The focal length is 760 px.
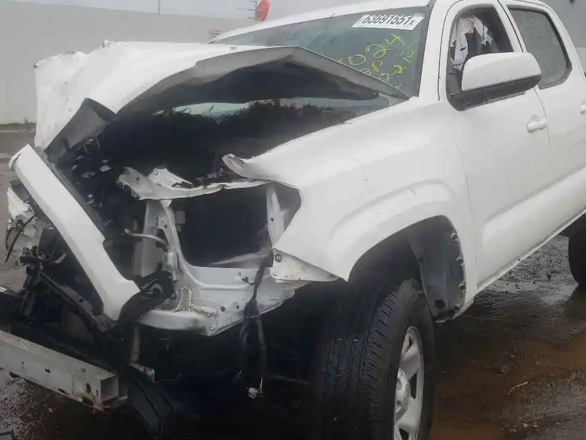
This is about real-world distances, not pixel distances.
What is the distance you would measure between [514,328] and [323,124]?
245cm

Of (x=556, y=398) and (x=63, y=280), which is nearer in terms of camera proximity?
(x=63, y=280)

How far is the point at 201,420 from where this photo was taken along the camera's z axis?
2.71 metres

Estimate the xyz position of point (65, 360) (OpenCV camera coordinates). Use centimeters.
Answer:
(-78, 48, 257)

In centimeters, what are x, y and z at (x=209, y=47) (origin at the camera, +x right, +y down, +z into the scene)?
(-31, -64, 283)

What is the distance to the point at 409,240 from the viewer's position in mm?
2959

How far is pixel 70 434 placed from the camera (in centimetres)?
329

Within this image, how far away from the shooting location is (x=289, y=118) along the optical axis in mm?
3189

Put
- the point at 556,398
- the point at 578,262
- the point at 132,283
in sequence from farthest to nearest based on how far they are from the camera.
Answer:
the point at 578,262
the point at 556,398
the point at 132,283

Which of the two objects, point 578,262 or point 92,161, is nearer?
point 92,161

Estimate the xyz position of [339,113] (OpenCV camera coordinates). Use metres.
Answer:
(0.19, -0.43, 3.10)

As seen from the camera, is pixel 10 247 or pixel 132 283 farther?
pixel 10 247

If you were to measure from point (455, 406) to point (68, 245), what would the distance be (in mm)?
2110

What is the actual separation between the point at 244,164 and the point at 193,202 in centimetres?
30

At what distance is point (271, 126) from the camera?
3161 mm

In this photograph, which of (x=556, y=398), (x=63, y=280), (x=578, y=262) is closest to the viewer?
(x=63, y=280)

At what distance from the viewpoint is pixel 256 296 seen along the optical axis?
2.38 metres

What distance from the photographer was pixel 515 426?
3504 mm

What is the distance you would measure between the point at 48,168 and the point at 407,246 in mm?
1365

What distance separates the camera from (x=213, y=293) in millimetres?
2448

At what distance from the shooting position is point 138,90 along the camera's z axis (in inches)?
96.5

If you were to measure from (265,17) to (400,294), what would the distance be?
3.98 metres

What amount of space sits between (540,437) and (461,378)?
2.18 feet
